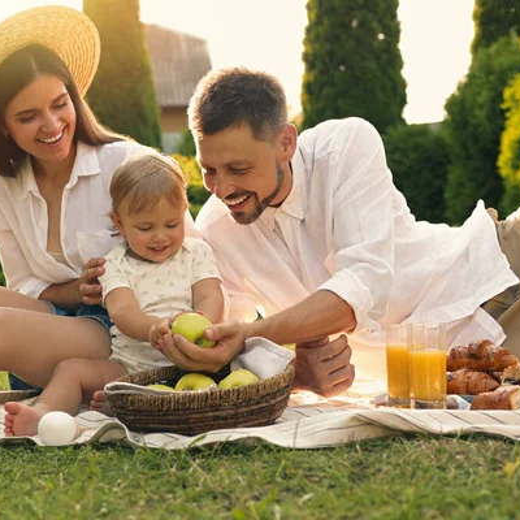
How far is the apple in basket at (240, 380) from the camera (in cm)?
297.1
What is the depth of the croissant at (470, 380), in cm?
325.5
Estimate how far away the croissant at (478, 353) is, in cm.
329.7
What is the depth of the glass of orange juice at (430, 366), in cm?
309.4
